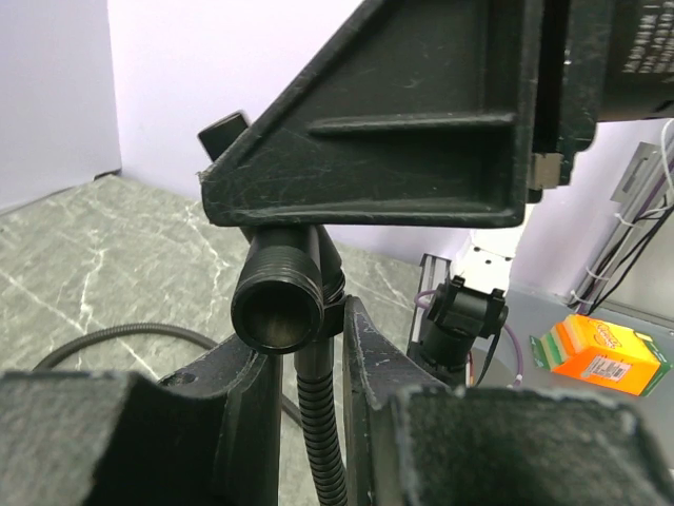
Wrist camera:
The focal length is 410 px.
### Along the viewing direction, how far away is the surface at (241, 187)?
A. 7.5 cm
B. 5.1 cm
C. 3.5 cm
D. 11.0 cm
D

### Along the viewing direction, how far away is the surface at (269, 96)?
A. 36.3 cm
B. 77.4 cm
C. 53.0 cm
B

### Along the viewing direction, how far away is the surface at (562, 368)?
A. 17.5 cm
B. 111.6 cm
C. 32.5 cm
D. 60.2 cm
D

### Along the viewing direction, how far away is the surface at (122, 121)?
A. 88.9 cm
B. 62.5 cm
A

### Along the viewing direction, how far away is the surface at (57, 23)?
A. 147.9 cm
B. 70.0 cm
B

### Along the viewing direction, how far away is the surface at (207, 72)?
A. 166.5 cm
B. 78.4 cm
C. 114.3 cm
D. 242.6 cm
B

